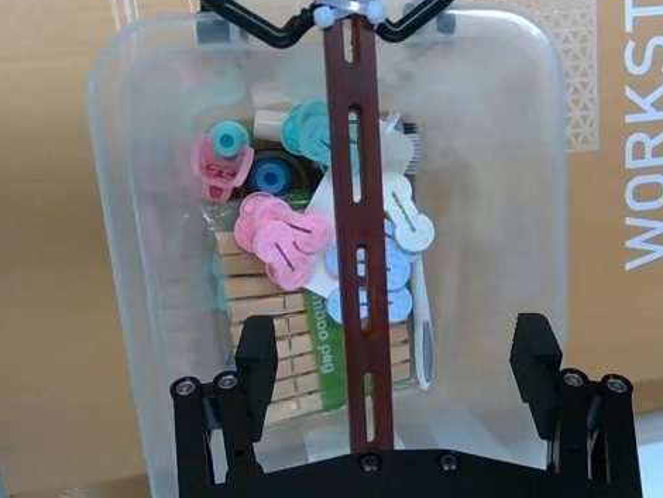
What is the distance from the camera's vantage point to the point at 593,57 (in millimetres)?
393

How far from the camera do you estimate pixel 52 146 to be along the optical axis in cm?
36.6

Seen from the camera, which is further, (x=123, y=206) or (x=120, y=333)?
(x=120, y=333)

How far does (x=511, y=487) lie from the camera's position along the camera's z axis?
111 millimetres

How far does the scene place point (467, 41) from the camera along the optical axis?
0.784 ft

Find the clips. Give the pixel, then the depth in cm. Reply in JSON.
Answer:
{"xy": [282, 232], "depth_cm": 32.8}

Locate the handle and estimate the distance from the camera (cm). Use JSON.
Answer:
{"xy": [422, 323], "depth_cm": 38.9}

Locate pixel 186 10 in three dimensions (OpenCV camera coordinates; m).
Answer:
(-0.091, -0.151, 0.362)

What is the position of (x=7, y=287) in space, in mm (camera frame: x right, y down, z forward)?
(-215, 26, 375)

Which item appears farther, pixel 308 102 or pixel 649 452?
pixel 649 452

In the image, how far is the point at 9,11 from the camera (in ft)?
1.153

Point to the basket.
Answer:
(501, 148)

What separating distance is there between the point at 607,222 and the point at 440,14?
0.876 ft

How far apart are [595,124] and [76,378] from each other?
16.31 inches

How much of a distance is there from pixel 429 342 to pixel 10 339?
0.289 metres

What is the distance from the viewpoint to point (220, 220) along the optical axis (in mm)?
352

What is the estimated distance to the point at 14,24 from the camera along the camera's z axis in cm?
35.3

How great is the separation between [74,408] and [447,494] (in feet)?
1.159

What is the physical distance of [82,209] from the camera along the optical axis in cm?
37.4

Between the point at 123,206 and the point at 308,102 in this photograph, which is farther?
the point at 308,102
